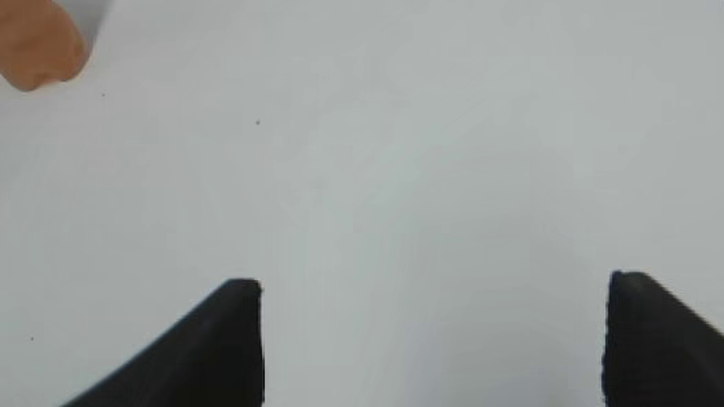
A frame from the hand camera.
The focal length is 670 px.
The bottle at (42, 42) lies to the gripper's left.
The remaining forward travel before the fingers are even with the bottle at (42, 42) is 34.8 cm.
